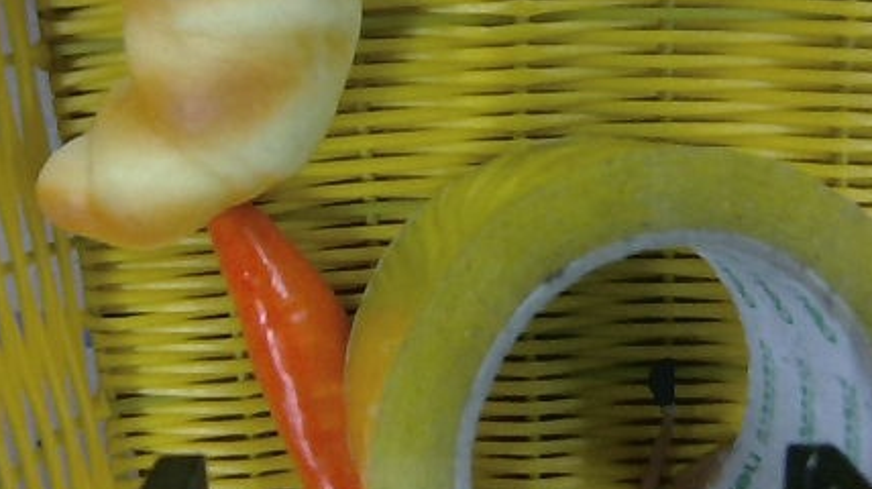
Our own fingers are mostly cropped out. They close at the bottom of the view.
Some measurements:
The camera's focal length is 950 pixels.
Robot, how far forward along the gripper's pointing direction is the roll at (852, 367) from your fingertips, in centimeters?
1.9

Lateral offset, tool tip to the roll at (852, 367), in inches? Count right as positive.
2.7

